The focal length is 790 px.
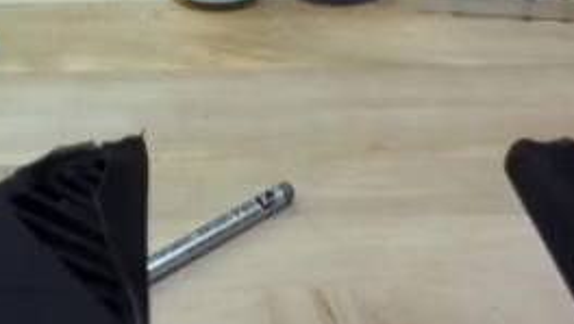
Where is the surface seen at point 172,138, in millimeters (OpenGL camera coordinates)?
(-67, 14, -459)

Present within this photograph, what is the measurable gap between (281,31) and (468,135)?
5.90 inches

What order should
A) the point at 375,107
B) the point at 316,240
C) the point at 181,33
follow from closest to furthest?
the point at 316,240
the point at 375,107
the point at 181,33

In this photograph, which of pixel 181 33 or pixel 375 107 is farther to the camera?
pixel 181 33

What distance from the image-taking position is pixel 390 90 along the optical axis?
1.689 feet

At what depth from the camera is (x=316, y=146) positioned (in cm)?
46.7

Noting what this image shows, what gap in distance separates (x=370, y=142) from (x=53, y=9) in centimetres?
25.2

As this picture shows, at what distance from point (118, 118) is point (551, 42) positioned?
303 mm

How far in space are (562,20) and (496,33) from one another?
54 mm

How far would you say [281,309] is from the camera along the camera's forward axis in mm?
376

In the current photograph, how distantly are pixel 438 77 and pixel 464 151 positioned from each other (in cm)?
7.4

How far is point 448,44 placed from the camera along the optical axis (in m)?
0.56

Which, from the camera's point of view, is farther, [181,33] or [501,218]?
[181,33]

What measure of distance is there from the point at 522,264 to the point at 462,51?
0.19 meters

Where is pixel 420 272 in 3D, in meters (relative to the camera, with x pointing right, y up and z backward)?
(0.062, -0.052, -0.402)

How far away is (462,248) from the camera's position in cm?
41.8

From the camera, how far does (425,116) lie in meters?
0.50

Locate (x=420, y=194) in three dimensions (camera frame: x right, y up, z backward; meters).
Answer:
(0.070, -0.017, -0.445)

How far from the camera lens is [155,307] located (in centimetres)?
36.8

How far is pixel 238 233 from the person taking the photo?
0.41 meters

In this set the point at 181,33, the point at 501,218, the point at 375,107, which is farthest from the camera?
the point at 181,33

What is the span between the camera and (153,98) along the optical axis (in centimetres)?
48.7

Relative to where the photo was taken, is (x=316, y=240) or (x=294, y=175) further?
(x=294, y=175)
